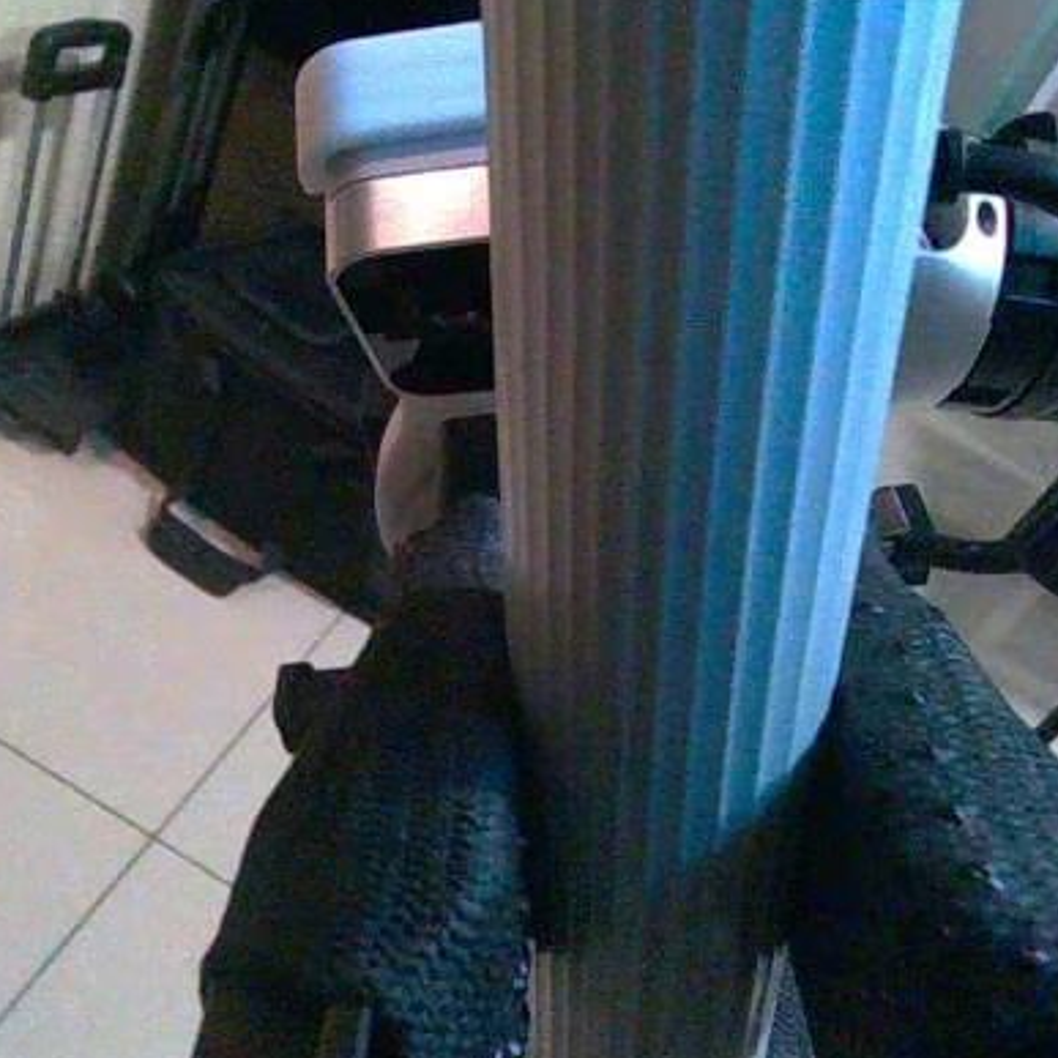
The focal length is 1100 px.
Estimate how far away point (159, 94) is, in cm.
127.0
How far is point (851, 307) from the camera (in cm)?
5.6
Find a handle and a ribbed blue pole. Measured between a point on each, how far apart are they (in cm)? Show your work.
Handle: at (53, 75), depth ≈ 104.4 cm
Ribbed blue pole: at (709, 490), depth ≈ 5.7 cm
Gap in the image plane ≈ 58.4 cm
Depth gap = 104.4 - 5.7 = 98.7 cm
Total distance = √(gap in the image plane² + depth gap²) = √(58.4² + 98.7²) = 114.7 cm
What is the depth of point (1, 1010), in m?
0.76
